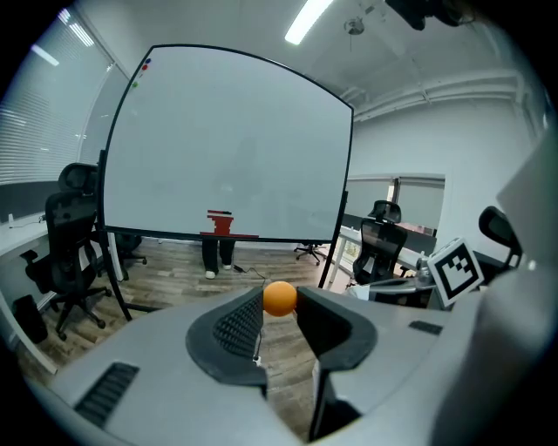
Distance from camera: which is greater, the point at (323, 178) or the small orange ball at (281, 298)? The point at (323, 178)
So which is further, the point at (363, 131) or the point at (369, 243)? The point at (363, 131)
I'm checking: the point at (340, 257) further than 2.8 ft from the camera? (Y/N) Y
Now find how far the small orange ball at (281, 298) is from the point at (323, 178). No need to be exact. 2 ft
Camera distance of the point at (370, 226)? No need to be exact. 4 ft
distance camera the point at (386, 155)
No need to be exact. 6 ft
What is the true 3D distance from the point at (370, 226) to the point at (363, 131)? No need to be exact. 8 ft
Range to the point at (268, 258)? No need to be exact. 8 ft
